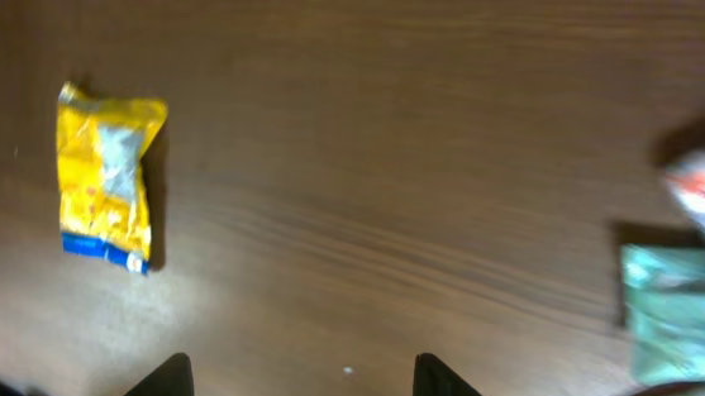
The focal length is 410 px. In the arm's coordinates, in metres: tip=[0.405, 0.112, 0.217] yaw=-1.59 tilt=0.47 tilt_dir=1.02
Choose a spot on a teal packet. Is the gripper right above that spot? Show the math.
Teal packet: pixel (662, 270)
Where the gripper would land: (423, 219)
Error right in the picture ≈ 0.133 m
Error up in the picture ≈ -0.013 m
Picture right, in the arm's axes = (cos(yaw), sin(yaw)) = (cos(-1.59), sin(-1.59)) = (-0.019, -1.000)
Picture up, in the arm's axes = (-sin(yaw), cos(yaw)) = (1.000, -0.019)
Move = error right * picture right + error up * picture up = 0.133 * (-0.019, -1.000) + (-0.013) * (1.000, -0.019) = (-0.016, -0.133) m
Target = tip + move = (0.405, 0.112) + (-0.016, -0.133) = (0.389, -0.021) m
Length of the move = sqrt((-0.016)^2 + (-0.133)^2) = 0.134 m
Lined up (within 0.02 m)? 0.134 >= 0.02, so no
